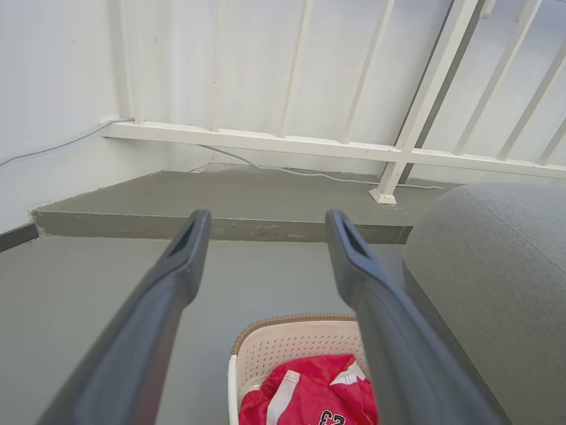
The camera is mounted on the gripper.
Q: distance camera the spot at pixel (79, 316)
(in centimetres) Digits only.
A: 51.9
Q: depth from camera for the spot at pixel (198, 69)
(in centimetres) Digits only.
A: 80.9
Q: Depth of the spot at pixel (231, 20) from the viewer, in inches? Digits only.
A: 30.4
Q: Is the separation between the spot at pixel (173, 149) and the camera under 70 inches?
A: yes
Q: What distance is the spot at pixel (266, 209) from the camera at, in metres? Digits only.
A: 0.807
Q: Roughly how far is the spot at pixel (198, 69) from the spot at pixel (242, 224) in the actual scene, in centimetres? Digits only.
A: 47.1
